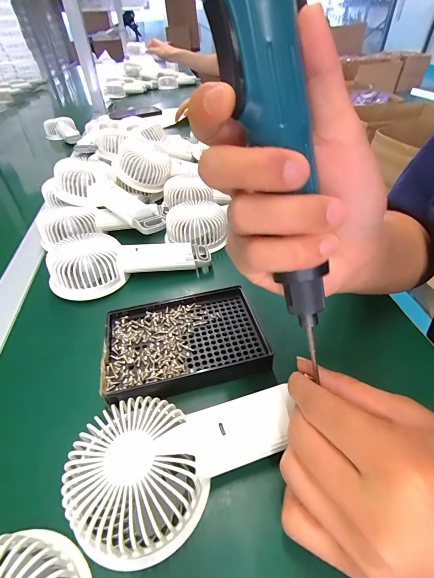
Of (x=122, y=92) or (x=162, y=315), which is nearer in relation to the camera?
(x=162, y=315)

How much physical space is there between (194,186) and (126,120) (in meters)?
0.55

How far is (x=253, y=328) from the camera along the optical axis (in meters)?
0.27

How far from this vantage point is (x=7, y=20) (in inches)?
41.93

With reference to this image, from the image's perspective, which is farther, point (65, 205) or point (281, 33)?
point (65, 205)

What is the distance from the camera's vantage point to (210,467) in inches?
6.85

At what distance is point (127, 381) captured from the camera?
0.23 meters

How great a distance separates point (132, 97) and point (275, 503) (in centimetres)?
134.0

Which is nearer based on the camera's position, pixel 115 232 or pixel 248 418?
pixel 248 418

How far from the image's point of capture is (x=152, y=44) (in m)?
1.13

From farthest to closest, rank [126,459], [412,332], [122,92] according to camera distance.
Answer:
[122,92]
[412,332]
[126,459]

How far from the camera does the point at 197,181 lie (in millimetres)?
437

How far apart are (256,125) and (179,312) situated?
18.8 cm

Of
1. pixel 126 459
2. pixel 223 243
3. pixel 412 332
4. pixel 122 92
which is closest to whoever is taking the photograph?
pixel 126 459

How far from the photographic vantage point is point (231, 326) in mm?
270

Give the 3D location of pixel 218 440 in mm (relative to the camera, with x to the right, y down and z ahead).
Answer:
(1, 96, 181)

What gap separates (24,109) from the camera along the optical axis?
1148mm

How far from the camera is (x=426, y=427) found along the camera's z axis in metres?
0.14

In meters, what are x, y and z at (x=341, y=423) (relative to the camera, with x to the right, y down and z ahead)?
(0.059, 0.064, 0.135)

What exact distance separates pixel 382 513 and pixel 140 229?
340 mm

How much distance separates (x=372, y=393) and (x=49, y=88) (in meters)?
1.77

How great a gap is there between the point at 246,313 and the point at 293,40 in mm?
204

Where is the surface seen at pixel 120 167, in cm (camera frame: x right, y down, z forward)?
(-14.4, -18.1, 42.6)
